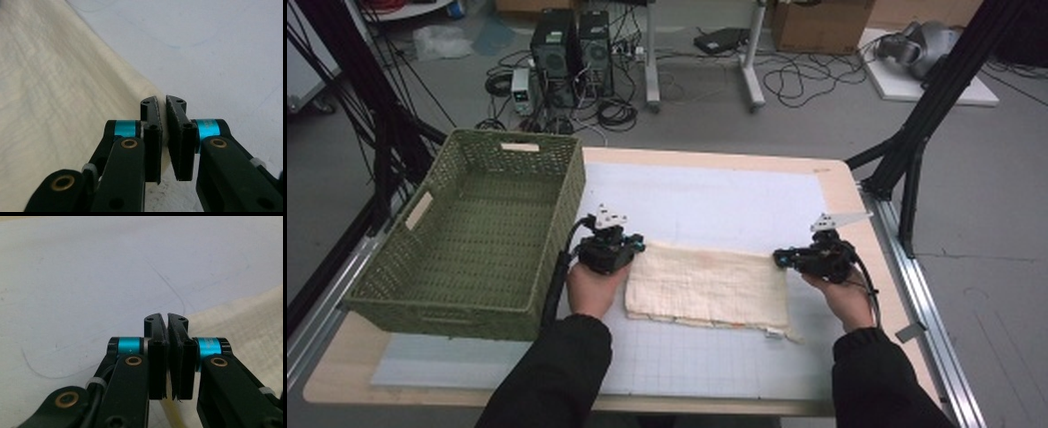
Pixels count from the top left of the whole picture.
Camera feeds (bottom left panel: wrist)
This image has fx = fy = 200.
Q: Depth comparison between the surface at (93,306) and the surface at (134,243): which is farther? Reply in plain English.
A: The surface at (134,243) is deeper.
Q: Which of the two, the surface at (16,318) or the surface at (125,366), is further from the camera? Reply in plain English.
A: It's the surface at (16,318).
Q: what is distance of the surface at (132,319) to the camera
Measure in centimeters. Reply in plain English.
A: Looks like 17.2cm.
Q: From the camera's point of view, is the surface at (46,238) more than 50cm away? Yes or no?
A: no
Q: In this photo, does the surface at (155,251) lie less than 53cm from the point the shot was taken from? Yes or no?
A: yes
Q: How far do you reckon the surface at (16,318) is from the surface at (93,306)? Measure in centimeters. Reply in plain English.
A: roughly 6.2cm
